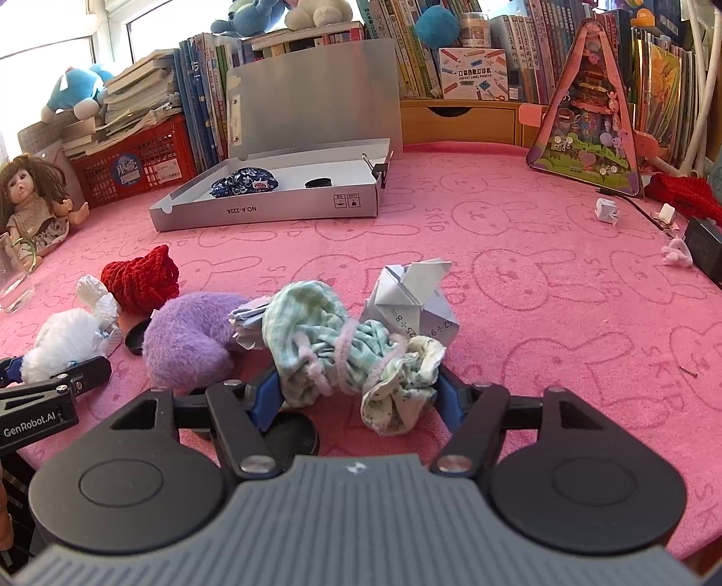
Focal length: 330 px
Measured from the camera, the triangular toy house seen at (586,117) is 340 mm away.
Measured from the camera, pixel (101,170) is 591 mm away.
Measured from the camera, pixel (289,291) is 138 mm away.
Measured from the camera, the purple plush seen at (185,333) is 171 mm away.
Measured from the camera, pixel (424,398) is 113 mm away.
